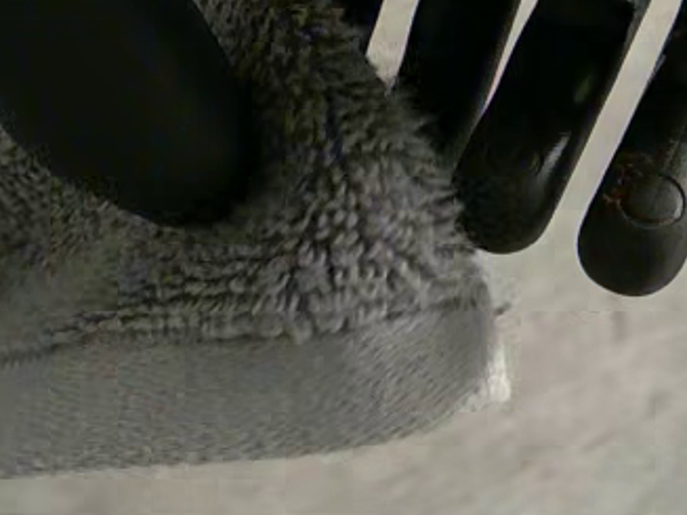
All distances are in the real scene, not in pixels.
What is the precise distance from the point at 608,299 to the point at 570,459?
0.13 m

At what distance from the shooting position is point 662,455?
65.3cm

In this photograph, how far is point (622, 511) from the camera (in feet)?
2.09

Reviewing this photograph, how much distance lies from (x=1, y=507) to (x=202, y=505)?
0.12 meters

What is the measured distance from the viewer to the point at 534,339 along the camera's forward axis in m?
0.63

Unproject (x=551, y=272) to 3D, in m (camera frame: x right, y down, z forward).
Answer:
(0.161, 0.011, 0.636)

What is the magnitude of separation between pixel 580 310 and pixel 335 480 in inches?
9.19

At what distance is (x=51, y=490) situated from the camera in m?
0.51

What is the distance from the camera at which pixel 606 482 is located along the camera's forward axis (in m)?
0.64

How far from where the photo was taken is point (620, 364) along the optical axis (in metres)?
0.65

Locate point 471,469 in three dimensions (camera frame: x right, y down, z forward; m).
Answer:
(0.094, 0.155, 0.601)

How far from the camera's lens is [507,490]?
0.61 meters

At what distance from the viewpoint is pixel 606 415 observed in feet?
2.10

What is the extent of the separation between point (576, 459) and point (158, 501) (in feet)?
1.03

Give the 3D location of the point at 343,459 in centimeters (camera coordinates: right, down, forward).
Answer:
(0.1, 14.0, 57.2)

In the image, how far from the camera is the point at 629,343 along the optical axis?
651 mm
